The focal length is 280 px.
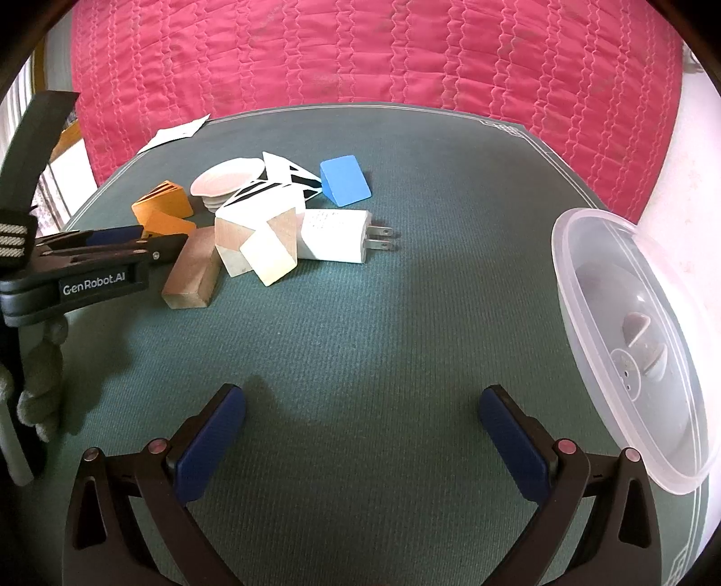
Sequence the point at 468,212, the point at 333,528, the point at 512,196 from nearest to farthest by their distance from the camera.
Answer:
the point at 333,528, the point at 468,212, the point at 512,196

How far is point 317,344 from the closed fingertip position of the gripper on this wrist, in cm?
2.9

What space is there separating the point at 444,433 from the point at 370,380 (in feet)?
0.133

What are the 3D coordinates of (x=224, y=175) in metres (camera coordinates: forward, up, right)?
(0.197, 0.111, -0.117)

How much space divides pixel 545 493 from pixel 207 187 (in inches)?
10.57

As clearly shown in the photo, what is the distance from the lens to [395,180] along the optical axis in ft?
0.744

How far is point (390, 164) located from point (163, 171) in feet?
1.001

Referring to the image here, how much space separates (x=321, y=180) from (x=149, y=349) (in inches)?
6.71

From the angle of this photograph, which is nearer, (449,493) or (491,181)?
(449,493)

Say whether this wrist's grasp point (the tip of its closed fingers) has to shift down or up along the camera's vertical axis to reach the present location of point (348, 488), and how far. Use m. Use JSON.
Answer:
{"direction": "down", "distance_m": 0.035}

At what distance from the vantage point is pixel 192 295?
0.134 meters

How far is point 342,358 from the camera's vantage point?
0.127 m

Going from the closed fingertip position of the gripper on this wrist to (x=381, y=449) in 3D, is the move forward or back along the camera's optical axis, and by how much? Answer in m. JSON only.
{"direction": "back", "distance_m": 0.027}

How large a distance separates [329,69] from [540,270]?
1.651ft

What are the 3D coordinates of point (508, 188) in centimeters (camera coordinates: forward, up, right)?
(23.3, 11.8, 14.9)

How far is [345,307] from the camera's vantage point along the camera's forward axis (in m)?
0.144

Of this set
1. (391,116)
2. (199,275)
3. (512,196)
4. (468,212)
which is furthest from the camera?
(391,116)

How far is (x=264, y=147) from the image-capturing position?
285mm

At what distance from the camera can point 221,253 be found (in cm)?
14.2

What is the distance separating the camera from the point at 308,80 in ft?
1.288

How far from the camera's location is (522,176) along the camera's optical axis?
254 millimetres

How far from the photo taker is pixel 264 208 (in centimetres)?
16.6

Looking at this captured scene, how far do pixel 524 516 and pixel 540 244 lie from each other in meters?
0.189

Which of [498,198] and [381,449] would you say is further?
[498,198]

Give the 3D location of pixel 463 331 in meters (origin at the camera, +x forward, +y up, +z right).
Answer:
(0.136, -0.013, 0.052)

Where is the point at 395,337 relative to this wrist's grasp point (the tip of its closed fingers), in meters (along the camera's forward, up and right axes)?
(0.005, 0.021, 0.015)

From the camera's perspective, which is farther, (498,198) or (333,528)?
(498,198)
